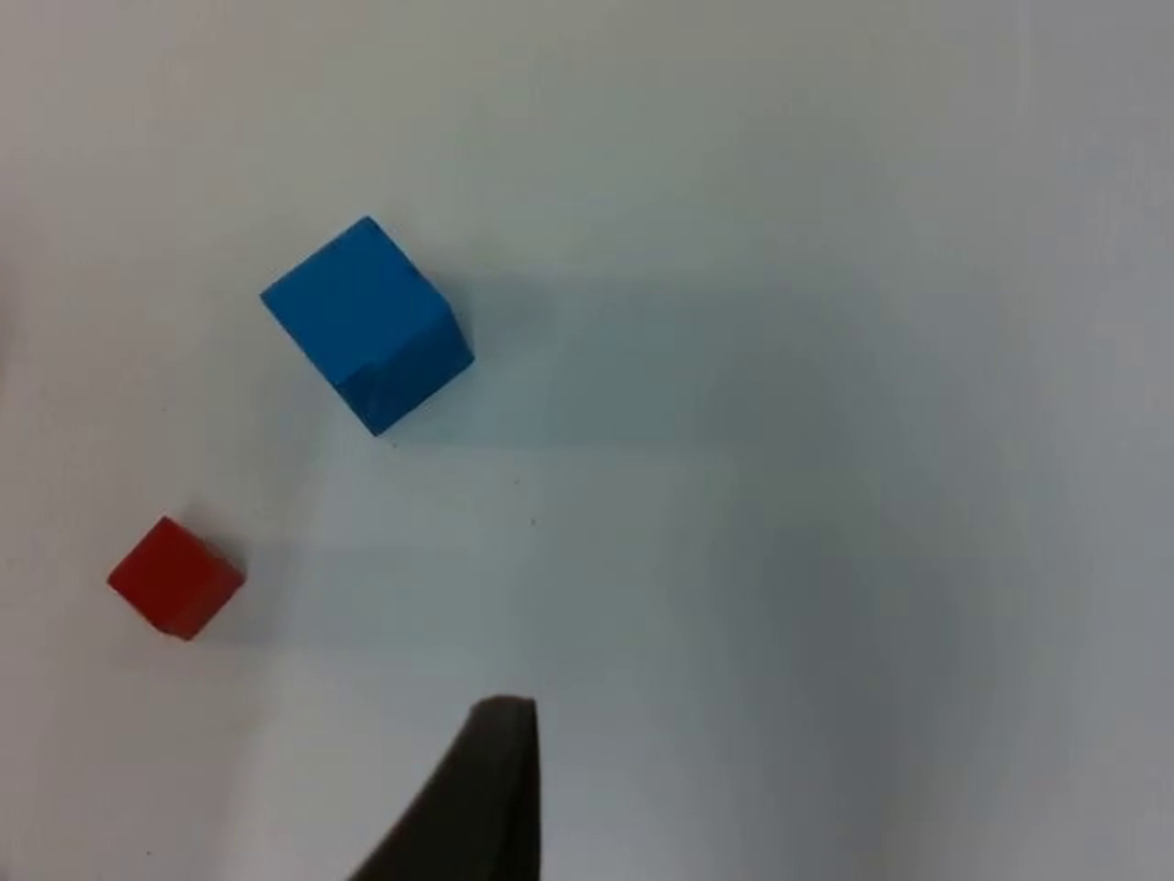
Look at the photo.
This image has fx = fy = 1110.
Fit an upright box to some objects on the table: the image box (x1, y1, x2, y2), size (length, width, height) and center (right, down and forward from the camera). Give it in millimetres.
- red cube: [108, 518, 244, 641]; [31, 31, 28]; [-143, 51, 398] mm
- blue cube: [262, 217, 473, 435]; [52, 48, 50]; [-78, -38, 414] mm

